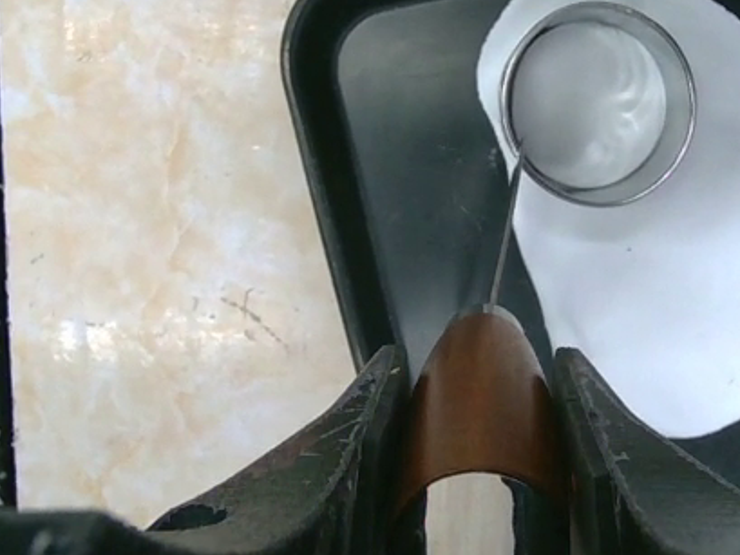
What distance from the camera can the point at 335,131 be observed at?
0.998 feet

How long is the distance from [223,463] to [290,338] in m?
0.061

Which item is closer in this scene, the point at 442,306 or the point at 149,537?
the point at 149,537

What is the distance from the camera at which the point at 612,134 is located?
0.295m

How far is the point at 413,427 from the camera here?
0.115 m

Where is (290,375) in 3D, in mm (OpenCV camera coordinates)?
(-31, 40, 332)

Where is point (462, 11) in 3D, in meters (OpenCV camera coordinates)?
(0.035, -0.101, 0.294)

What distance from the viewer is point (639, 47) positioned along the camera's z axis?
28.8 cm

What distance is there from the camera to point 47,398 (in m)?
0.343

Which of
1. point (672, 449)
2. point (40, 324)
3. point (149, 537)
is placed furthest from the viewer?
point (40, 324)

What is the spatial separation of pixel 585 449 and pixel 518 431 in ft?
0.051

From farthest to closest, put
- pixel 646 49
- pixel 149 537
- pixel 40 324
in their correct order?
pixel 40 324 → pixel 646 49 → pixel 149 537

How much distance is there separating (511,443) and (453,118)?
0.217 meters

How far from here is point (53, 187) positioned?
324mm

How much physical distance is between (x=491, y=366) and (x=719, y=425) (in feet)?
0.752

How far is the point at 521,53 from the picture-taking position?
29.0 cm

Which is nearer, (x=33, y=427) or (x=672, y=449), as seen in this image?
(x=672, y=449)

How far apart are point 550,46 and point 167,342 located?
0.631ft

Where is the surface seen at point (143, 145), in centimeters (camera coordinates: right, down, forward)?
(-8.5, -5.1, 31.7)

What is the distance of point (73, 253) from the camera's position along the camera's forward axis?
329 millimetres

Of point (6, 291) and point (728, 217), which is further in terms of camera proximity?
point (6, 291)

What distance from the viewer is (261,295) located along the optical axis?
32.6 cm

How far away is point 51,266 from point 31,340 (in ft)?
0.104
